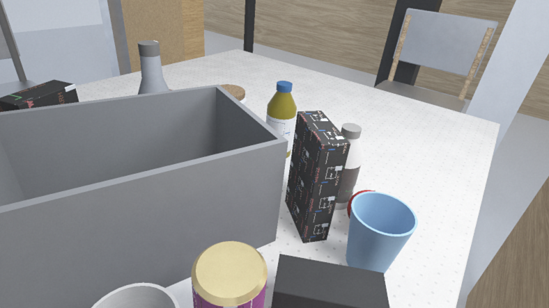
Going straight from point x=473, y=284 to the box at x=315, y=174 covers 121.3 cm.
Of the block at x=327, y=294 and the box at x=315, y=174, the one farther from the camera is the box.
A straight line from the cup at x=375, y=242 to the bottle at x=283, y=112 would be 29.9 cm long.
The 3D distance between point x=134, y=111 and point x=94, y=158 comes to 8.9 cm.
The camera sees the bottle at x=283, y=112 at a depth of 59.0 cm.
